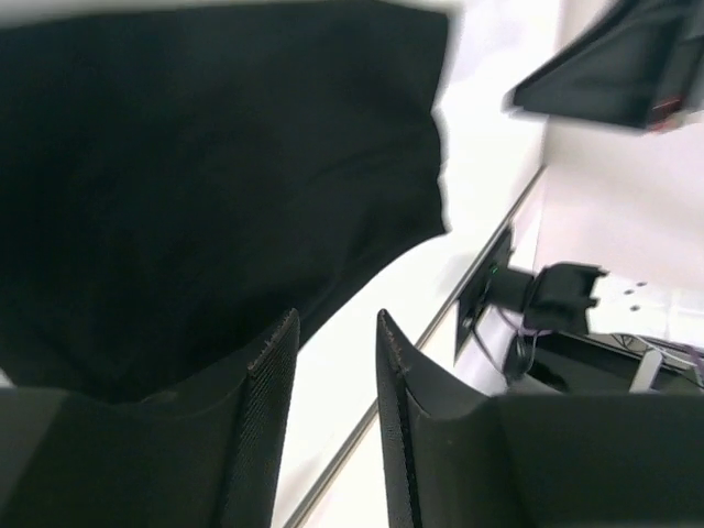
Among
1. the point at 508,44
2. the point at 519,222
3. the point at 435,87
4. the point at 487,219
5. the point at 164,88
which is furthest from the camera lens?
the point at 519,222

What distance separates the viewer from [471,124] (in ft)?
1.433

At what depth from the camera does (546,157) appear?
75.9 centimetres

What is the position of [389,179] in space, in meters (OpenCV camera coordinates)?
(0.026, -0.061, 0.301)

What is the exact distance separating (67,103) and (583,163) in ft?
2.549

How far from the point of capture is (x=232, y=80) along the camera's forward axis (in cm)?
18.3

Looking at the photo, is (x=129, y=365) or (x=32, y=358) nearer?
(x=32, y=358)

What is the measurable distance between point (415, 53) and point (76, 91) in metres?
0.213

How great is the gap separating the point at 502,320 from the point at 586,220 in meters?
0.239

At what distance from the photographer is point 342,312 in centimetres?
32.9

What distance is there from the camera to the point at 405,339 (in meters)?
0.113

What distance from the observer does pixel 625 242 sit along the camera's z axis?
0.767 metres

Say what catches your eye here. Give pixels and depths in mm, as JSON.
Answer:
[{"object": "clothing", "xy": [198, 165], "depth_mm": 179}]

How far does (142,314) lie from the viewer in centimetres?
17.5

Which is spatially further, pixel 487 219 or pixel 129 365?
pixel 487 219

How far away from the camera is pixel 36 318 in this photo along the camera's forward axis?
0.475ft

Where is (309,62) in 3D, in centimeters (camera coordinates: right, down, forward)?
(-2.1, -10.4, 21.7)

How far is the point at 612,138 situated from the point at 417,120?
1.771 feet
